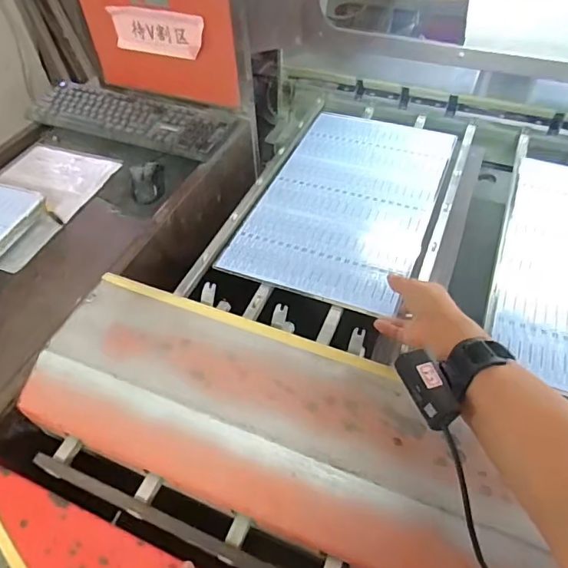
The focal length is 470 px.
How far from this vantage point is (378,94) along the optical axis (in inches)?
39.84

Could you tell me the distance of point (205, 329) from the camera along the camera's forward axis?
568 mm

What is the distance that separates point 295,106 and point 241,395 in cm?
80.0

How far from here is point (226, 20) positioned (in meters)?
0.83

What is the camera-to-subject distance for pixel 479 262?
2.734 ft

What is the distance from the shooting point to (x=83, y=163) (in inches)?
35.36

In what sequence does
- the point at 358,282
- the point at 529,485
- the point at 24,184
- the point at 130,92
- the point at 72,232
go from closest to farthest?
the point at 529,485
the point at 358,282
the point at 72,232
the point at 24,184
the point at 130,92

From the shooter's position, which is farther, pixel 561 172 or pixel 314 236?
pixel 561 172

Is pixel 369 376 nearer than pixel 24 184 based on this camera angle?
Yes

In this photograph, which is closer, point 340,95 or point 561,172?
point 561,172

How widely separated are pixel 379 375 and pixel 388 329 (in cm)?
8.4

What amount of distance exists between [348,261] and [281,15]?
46.1 centimetres

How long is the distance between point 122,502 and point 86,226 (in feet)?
1.55

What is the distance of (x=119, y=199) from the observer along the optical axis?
834 millimetres

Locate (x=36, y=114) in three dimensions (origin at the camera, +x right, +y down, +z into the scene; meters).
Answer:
(-0.502, -0.343, 0.958)

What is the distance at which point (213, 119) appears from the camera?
92.1cm

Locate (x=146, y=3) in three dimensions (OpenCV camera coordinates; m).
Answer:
(-0.249, -0.510, 0.859)

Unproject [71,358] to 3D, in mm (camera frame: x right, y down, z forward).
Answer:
(-248, 86, 549)

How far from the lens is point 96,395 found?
0.54 meters

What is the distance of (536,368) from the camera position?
0.58 meters

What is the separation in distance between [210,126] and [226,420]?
0.61 m

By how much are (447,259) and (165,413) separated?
0.52 metres

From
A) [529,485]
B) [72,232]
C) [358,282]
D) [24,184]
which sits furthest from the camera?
[24,184]
